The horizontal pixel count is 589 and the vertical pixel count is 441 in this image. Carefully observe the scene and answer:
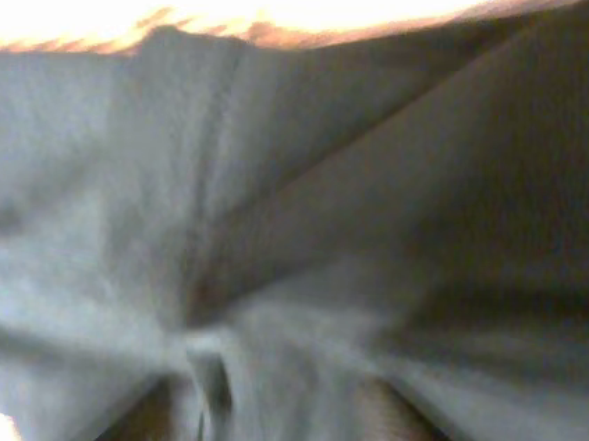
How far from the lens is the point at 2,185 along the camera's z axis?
0.480 feet

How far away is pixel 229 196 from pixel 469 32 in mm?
69

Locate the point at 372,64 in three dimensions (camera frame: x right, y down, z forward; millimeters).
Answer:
(18, -36, 105)

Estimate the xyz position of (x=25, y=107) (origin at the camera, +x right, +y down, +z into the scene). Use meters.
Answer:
(-0.085, -0.036, 0.138)

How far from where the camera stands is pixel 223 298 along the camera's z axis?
0.131 meters

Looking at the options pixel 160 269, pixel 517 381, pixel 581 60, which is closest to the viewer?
pixel 581 60

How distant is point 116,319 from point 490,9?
0.137 metres

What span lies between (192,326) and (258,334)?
20 millimetres

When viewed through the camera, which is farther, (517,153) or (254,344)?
(254,344)

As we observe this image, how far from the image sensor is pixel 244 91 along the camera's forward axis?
11.2cm

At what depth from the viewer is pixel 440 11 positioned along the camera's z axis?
0.101 m

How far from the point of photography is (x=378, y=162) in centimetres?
10.8

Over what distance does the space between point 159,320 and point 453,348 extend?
8.6 centimetres

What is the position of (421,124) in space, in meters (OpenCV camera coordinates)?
(0.028, -0.021, 0.103)

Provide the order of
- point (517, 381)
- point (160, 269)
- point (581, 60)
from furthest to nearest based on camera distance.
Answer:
point (160, 269), point (517, 381), point (581, 60)

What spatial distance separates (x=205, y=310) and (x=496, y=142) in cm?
8.9

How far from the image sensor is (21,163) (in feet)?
0.468

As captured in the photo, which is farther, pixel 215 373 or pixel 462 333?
pixel 215 373

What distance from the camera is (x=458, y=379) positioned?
11.6 cm

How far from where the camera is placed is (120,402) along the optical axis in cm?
16.1

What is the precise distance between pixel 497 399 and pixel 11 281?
15.8cm

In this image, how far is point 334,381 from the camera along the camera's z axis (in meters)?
0.132

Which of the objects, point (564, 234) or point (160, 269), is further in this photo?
point (160, 269)
